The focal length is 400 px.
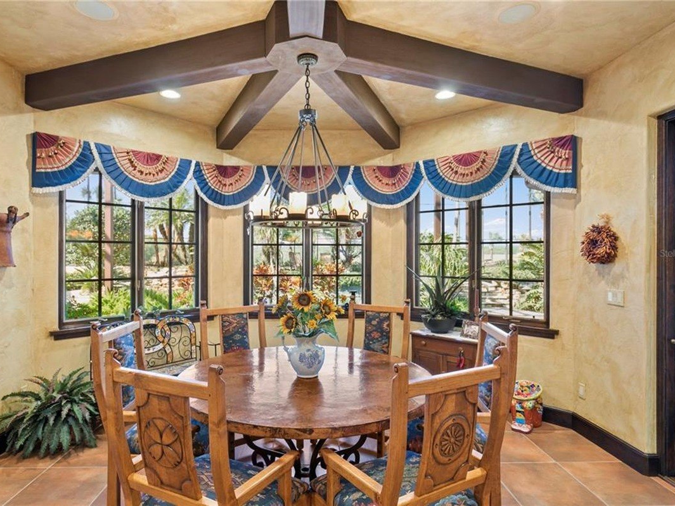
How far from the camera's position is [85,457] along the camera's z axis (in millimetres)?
2759

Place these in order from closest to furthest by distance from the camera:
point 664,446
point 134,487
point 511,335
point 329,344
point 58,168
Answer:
point 134,487
point 511,335
point 664,446
point 58,168
point 329,344

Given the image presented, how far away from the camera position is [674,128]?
266cm

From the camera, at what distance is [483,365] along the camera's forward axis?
2.34 metres

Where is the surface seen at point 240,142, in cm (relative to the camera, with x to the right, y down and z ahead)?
(-104, -119, 431)

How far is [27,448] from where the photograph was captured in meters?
2.67

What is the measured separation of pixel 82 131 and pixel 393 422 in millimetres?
3535

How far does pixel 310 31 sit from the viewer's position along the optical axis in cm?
212

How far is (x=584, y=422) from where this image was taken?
320cm

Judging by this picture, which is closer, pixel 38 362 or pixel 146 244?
pixel 38 362

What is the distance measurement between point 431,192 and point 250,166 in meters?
1.96

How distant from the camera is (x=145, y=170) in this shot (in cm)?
366

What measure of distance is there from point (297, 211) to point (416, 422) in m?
1.32

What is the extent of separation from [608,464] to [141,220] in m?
4.28

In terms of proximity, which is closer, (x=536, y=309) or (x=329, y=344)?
(x=536, y=309)

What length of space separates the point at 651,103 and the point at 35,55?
4.10 metres

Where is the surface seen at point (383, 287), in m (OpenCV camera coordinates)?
(0.51, 0.38, 4.50)

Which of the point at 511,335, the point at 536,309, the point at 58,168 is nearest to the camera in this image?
the point at 511,335

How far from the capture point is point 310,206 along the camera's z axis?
213cm

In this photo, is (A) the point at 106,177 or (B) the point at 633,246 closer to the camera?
(B) the point at 633,246

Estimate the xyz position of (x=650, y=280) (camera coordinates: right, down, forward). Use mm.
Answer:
(2020, 176, 2699)

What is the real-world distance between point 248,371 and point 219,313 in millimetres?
792

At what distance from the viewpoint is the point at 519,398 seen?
11.0 feet
